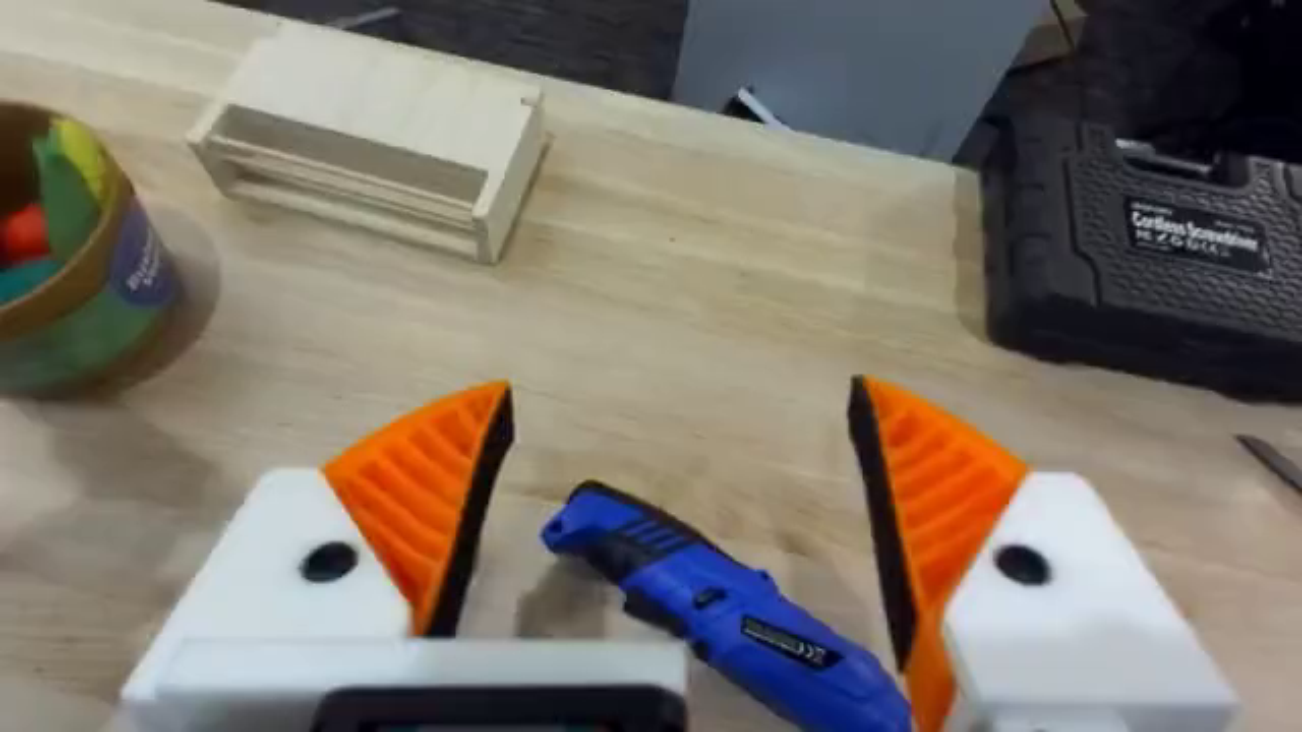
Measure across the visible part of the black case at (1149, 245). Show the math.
Actual size ≈ 14.4 cm
Endpoints: (1125, 369), (1166, 162)
Size in pixels = √((1166 - 1125)² + (369 - 162)²) = 211 px
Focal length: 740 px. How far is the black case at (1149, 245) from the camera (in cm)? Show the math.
Distance from the camera = focal length · actual size / size in pixels = 740 · 14.4 / 211 = 50.5 cm
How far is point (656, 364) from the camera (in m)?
0.463
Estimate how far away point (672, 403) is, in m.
0.453
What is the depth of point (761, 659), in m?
0.314
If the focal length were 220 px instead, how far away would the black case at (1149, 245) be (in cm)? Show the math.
Distance from the camera = focal length · actual size / size in pixels = 220 · 14.4 / 211 = 15.0 cm
